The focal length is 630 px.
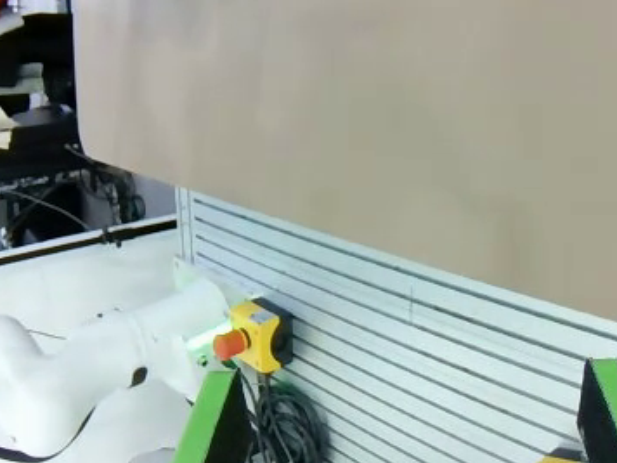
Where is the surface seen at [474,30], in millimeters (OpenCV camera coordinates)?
(108, -135, 395)

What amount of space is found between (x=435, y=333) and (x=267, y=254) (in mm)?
303

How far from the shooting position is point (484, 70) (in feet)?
1.303

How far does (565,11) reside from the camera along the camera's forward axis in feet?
1.119

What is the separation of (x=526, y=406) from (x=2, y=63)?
181.6 centimetres

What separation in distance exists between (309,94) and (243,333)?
1.381ft

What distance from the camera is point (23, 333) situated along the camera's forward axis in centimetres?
83.6

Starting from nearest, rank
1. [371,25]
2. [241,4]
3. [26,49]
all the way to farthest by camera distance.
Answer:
[371,25] < [241,4] < [26,49]

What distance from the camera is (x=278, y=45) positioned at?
1.825 feet

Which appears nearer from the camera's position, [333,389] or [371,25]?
[371,25]

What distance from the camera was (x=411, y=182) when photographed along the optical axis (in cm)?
46.9

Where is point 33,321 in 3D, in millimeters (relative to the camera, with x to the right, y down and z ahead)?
(-520, 171, 1106)

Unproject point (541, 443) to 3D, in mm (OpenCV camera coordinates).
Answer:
(232, 221, 590)

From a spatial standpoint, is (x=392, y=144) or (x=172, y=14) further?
(x=172, y=14)

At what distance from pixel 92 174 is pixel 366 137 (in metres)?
3.192

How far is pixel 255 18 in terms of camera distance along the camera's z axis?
1.877 feet

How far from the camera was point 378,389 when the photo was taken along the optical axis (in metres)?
0.768

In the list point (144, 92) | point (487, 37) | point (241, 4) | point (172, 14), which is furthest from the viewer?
point (144, 92)

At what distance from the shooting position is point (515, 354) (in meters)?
0.593

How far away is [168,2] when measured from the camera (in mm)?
695

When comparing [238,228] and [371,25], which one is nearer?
[371,25]

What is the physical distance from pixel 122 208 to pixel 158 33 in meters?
2.606

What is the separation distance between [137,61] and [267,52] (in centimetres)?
28.6
